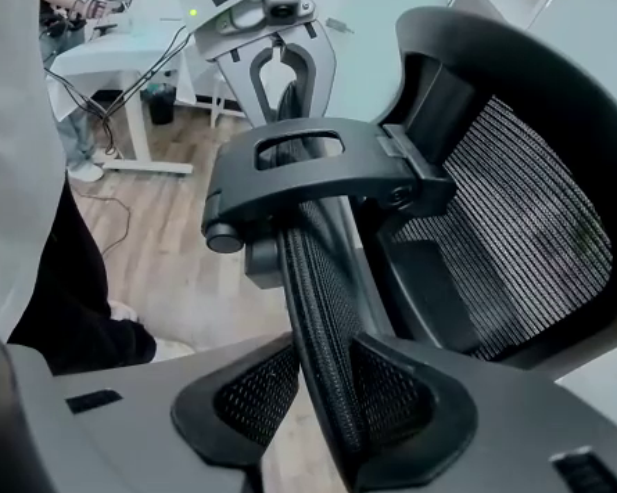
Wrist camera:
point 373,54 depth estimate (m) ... 1.23
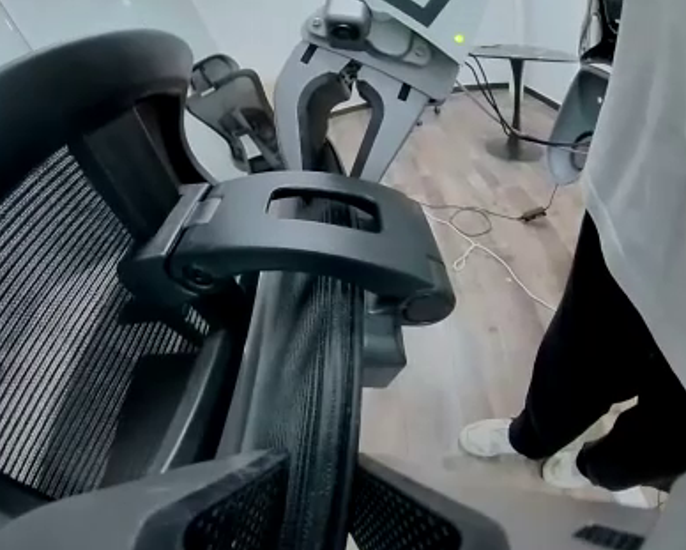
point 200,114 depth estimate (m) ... 1.34
